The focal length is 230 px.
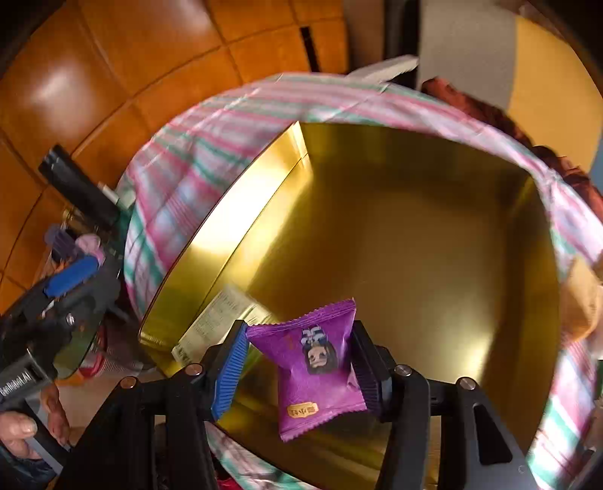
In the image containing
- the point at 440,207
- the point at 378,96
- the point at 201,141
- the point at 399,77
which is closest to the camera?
the point at 440,207

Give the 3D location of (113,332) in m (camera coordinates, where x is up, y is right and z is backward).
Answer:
(-0.240, -0.627, -0.580)

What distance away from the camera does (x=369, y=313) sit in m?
0.162

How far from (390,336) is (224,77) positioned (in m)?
0.923

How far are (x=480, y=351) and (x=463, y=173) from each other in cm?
17.1

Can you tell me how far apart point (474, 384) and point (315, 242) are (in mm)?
167

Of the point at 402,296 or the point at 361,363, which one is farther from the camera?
the point at 402,296

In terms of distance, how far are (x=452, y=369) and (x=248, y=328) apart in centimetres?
14.2

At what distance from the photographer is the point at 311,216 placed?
0.219 m

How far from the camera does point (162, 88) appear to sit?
1.587 feet

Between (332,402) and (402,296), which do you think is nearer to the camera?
(332,402)

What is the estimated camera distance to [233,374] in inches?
3.34

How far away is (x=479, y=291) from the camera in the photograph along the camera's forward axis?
0.465ft

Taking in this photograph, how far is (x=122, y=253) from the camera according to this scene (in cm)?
30.3

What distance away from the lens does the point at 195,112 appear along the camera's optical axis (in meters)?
0.529

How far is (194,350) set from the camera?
145 mm

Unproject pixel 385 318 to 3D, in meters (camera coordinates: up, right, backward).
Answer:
(-0.041, 0.065, -0.157)

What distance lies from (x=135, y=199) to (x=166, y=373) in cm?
34.7

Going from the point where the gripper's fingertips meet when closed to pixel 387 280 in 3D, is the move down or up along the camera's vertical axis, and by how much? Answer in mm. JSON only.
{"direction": "up", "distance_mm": 22}

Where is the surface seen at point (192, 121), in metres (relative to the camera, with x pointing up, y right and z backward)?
(0.378, -0.278, -0.488)

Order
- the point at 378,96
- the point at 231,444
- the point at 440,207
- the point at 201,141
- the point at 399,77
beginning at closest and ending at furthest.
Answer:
the point at 231,444
the point at 440,207
the point at 378,96
the point at 201,141
the point at 399,77

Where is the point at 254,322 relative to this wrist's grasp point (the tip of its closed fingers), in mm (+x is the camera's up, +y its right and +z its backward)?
(-3, -29, -18)

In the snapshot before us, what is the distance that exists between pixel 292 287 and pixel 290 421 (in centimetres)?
11.3

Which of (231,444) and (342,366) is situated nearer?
(342,366)

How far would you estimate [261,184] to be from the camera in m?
0.229

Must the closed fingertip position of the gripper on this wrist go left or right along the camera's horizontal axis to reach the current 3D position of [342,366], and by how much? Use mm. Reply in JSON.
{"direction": "right", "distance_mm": 19}

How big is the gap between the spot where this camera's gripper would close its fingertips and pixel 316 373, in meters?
0.039
